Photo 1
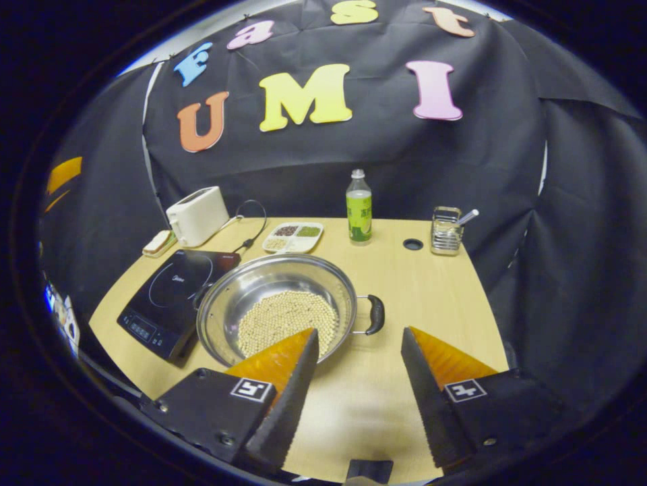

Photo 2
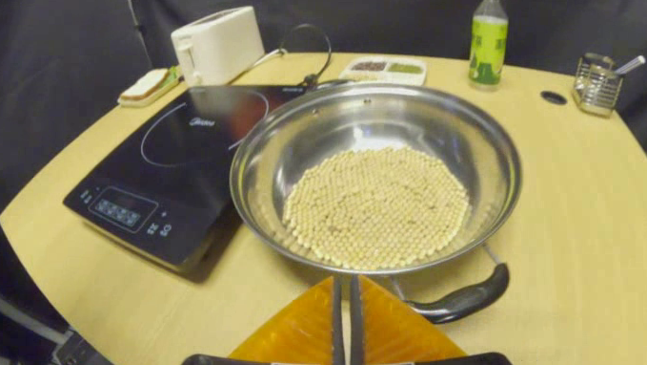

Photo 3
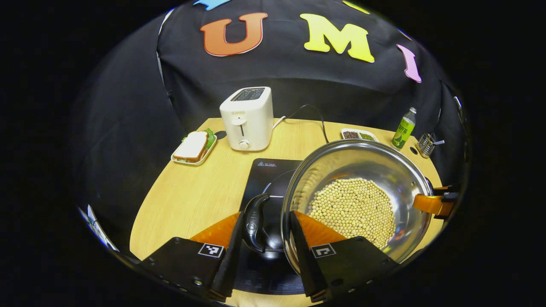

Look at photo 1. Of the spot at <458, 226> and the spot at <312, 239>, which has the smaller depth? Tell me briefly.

That's the spot at <458, 226>.

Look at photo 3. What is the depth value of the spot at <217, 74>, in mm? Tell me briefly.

Somewhere near 448 mm.

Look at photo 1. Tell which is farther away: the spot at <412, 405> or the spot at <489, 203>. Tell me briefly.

Farther: the spot at <489, 203>

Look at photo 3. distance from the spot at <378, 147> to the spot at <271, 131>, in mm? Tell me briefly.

Looks like 312 mm.

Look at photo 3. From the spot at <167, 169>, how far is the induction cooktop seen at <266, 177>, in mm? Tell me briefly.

~307 mm

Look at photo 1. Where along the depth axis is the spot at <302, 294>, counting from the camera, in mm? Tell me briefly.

Close to 423 mm.

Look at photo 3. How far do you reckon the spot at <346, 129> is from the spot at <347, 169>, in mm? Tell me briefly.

Around 306 mm, point to point.

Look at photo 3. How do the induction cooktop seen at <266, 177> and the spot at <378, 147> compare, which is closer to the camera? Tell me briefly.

Going with the spot at <378, 147>.

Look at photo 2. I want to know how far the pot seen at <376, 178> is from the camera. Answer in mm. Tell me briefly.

347 mm, roughly.

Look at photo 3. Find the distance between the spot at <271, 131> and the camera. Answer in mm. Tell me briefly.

About 424 mm from the camera.

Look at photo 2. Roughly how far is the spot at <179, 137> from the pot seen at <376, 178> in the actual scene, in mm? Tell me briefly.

Close to 274 mm.

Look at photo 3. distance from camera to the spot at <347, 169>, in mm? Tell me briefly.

The camera is 209 mm from the spot at <347, 169>.

